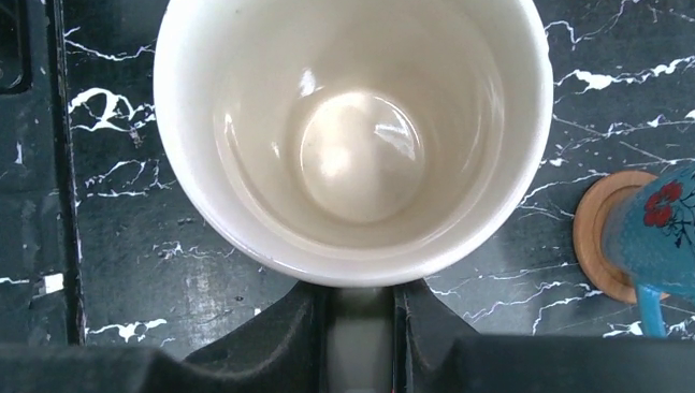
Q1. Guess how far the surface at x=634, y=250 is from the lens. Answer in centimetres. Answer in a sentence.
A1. The surface at x=634, y=250 sits 24.9 cm from the camera.

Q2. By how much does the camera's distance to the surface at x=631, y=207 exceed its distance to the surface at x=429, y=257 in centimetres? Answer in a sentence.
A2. From the viewpoint, the surface at x=631, y=207 is farther than the surface at x=429, y=257 by approximately 15.5 cm.

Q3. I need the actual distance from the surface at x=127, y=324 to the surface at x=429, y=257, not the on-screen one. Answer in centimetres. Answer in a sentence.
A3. The surface at x=127, y=324 and the surface at x=429, y=257 are 23.4 cm apart.

